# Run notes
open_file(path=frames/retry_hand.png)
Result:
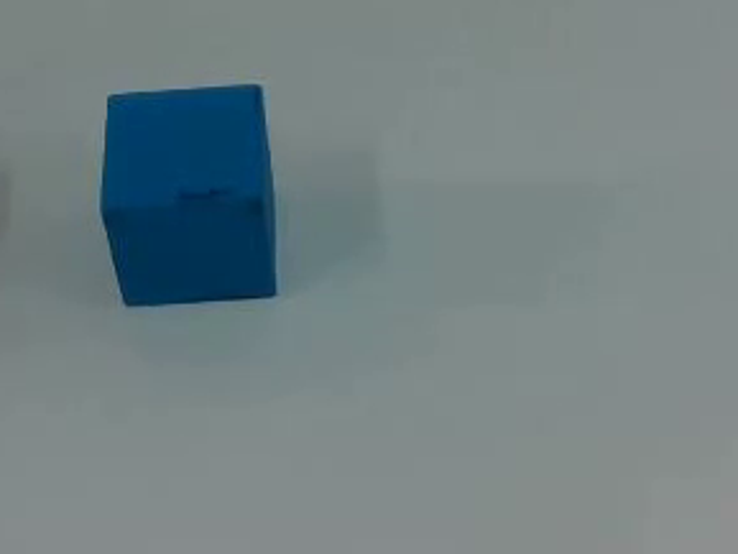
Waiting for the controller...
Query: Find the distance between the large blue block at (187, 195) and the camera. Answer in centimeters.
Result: 46.2 cm
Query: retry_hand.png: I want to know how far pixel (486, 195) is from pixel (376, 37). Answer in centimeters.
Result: 8.9 cm
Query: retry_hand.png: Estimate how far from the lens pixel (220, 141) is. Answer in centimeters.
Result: 47.5 cm
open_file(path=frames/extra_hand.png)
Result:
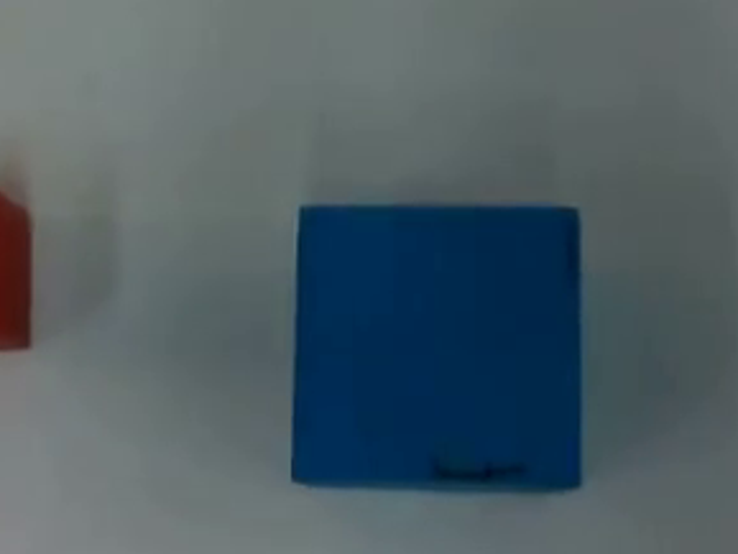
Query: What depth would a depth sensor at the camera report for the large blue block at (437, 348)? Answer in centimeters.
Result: 26.9 cm
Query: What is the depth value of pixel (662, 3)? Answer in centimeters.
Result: 33.0 cm
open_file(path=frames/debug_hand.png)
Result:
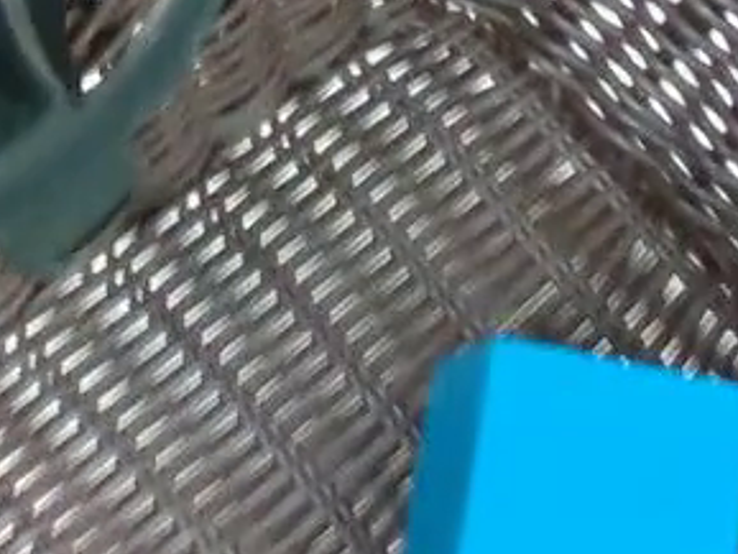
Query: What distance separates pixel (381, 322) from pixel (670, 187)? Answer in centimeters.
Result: 8.2 cm
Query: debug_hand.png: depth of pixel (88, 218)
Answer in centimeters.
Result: 27.4 cm
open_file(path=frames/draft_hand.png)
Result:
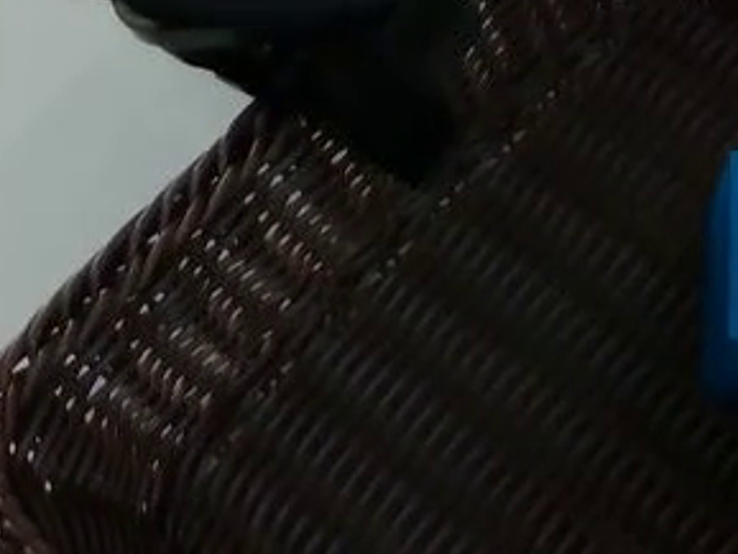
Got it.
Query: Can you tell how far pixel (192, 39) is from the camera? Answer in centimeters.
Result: 35.0 cm
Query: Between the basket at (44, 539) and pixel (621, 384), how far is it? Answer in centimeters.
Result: 16.0 cm
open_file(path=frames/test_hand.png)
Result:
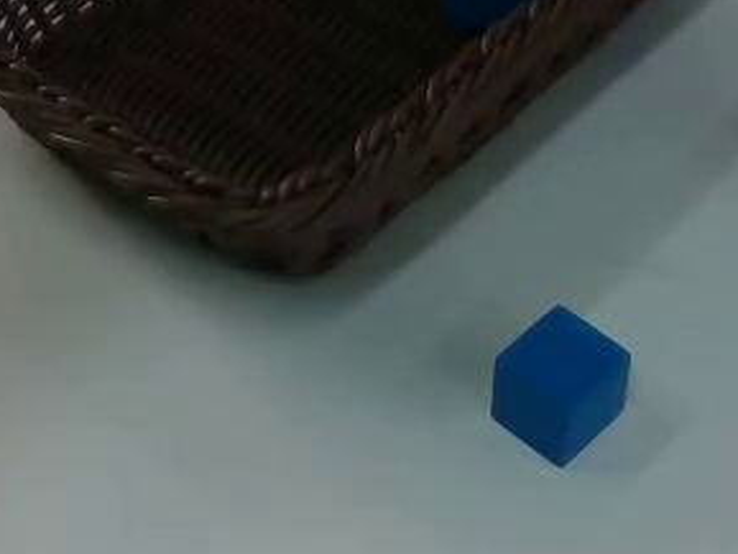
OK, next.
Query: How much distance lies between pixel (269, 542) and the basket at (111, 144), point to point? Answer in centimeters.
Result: 12.6 cm
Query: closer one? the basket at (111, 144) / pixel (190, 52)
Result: The basket at (111, 144)
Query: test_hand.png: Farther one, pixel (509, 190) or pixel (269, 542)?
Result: Pixel (509, 190)
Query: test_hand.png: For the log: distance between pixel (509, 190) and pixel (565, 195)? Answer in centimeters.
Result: 1.9 cm
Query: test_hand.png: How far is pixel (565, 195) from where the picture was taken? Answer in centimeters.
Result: 53.5 cm
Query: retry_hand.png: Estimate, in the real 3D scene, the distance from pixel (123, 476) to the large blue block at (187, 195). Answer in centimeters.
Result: 8.6 cm
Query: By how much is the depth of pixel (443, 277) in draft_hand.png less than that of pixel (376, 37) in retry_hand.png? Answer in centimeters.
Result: 13.9 cm
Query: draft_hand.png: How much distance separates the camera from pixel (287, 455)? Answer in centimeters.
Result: 42.4 cm
